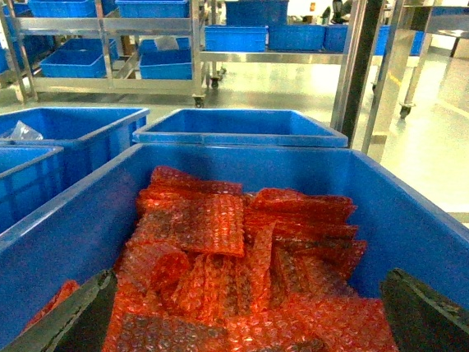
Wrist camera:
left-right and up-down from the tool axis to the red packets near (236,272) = right 0.009 m, down 0.174 m
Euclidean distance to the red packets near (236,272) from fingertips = 0.263 m
